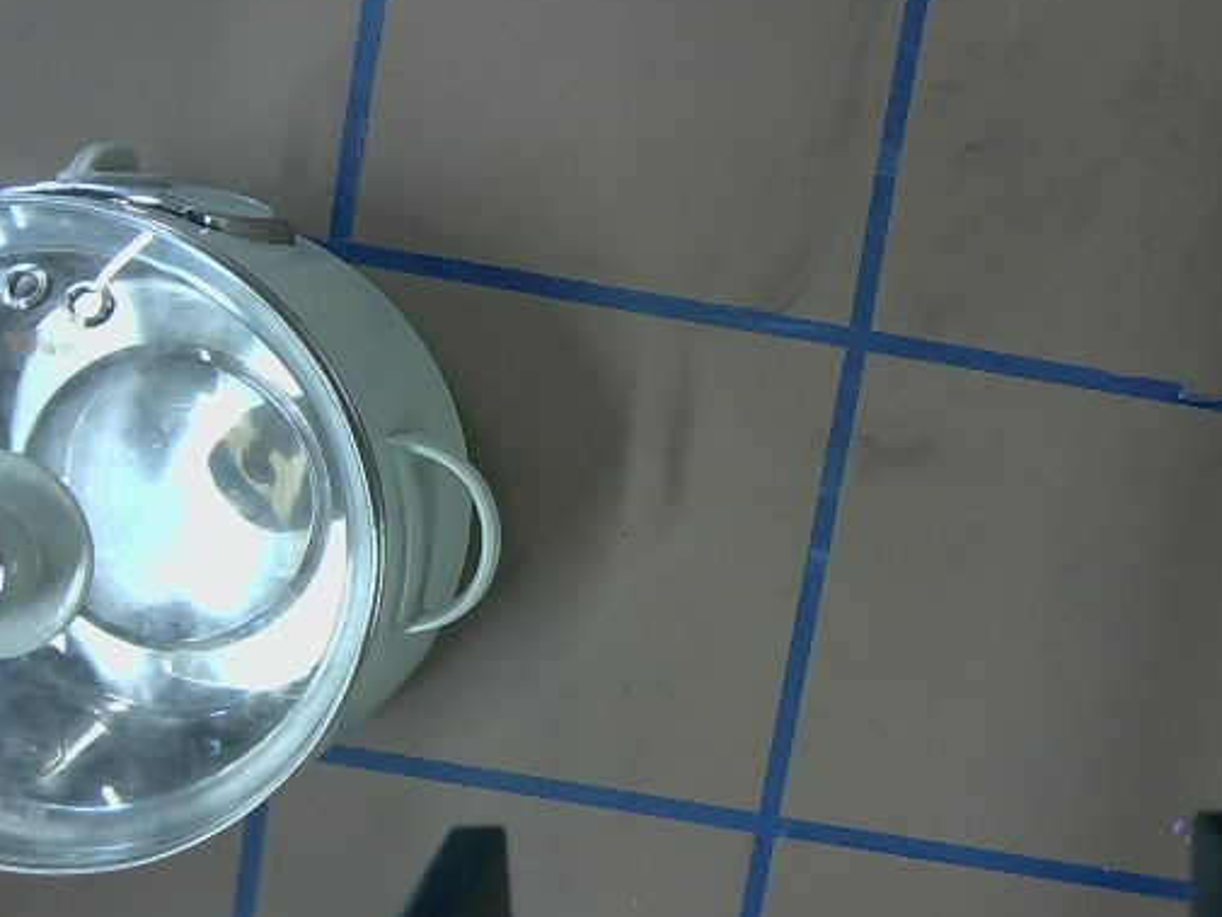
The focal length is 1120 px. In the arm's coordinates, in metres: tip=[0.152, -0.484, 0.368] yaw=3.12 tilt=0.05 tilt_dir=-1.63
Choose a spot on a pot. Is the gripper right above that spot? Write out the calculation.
Pot: at (233, 494)
Going straight down, the gripper lands at: (785, 518)
Gap right in the picture ≈ -0.239 m
Gap up in the picture ≈ 0.018 m
Picture right, in the arm's axes = (cos(yaw), sin(yaw)) = (cos(3.12), sin(3.12)) = (-1.000, 0.022)
Picture up, in the arm's axes = (-sin(yaw), cos(yaw)) = (-0.022, -1.000)
Move = gap right × picture right + gap up × picture up = -0.239 × (-1.000, 0.022) + 0.018 × (-0.022, -1.000) = (0.239, -0.023) m
Goal = tip + move = (0.152, -0.484) + (0.239, -0.023) = (0.391, -0.507) m
Distance to move = √(0.239² + (-0.023)²) = 0.240 m
Lined up (within 0.02 m)? 0.240 ≥ 0.02, so no
